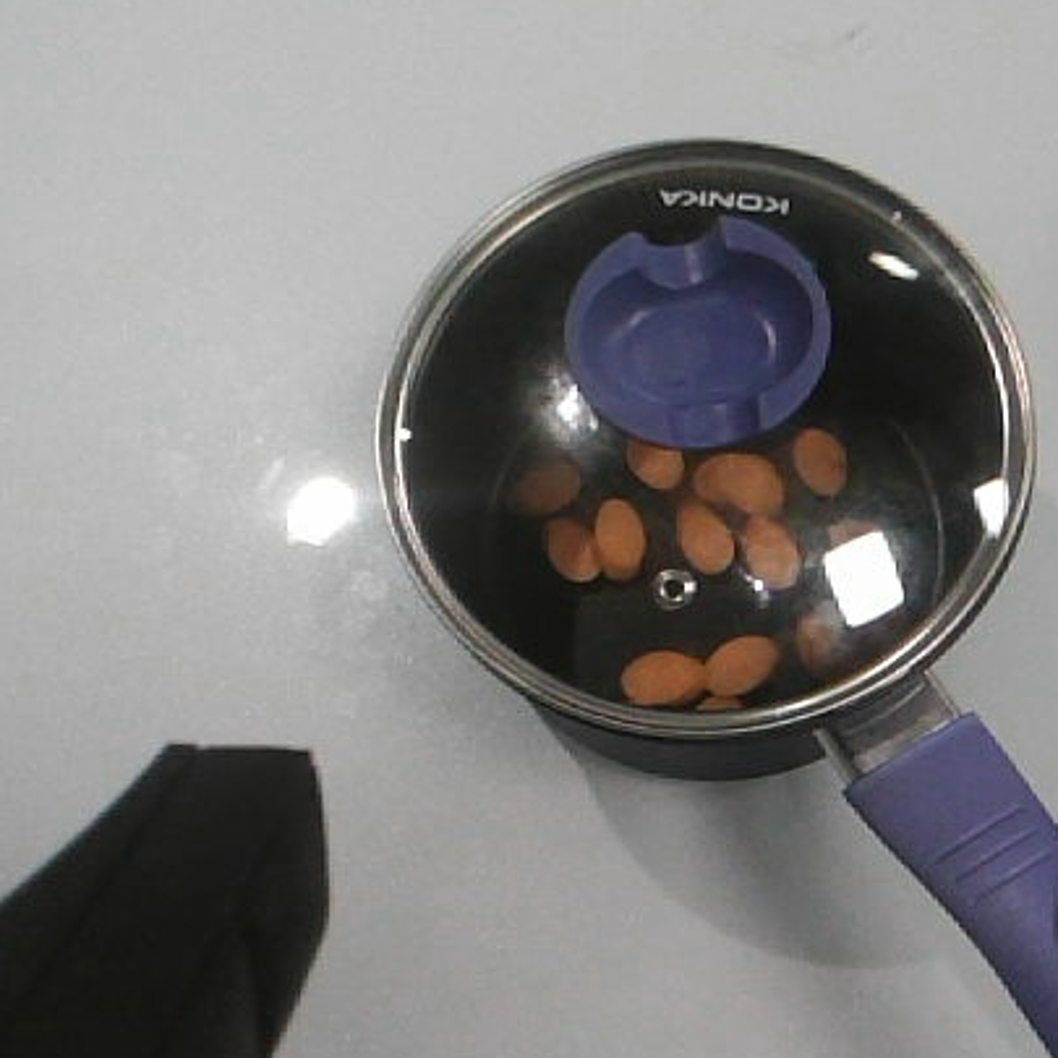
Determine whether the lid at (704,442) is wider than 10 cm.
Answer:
Yes
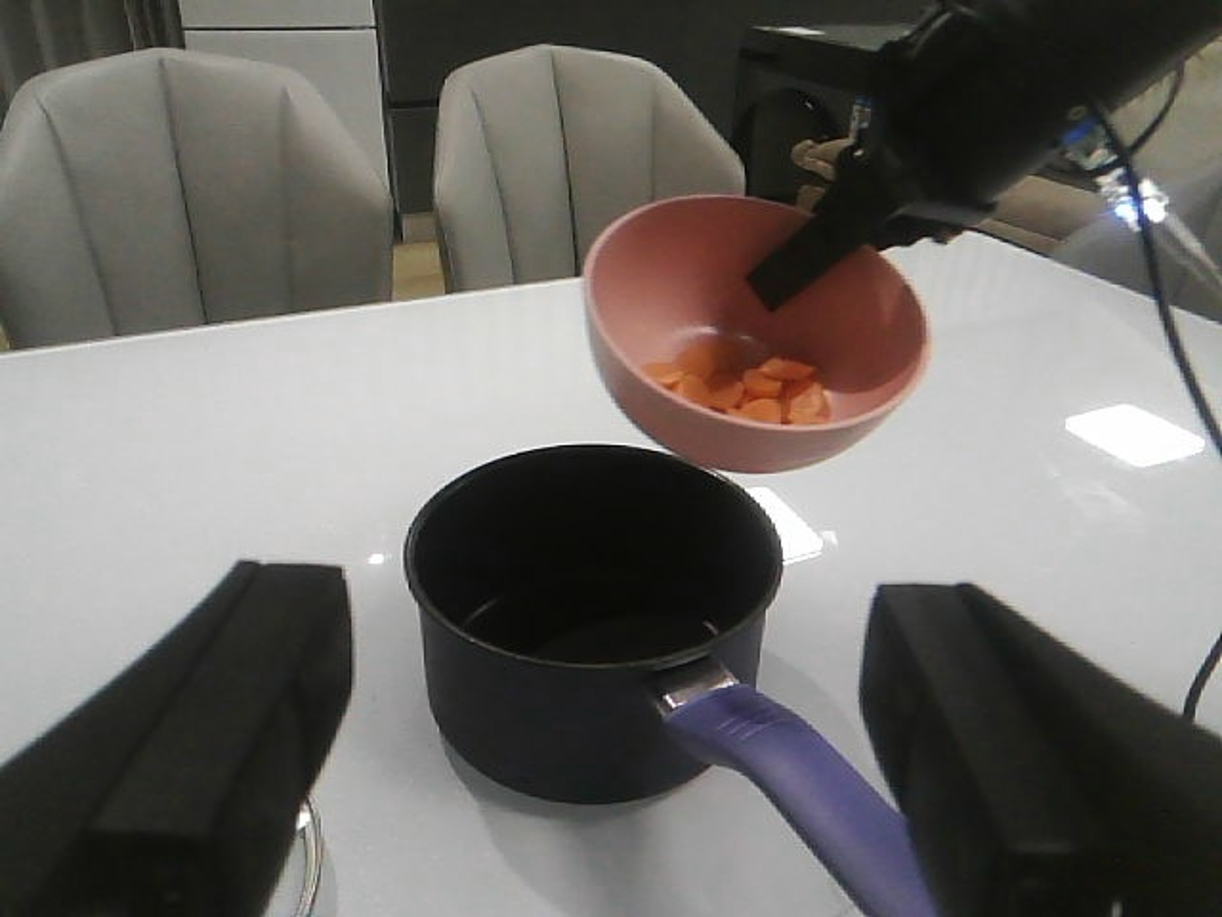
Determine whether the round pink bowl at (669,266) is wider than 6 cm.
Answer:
Yes
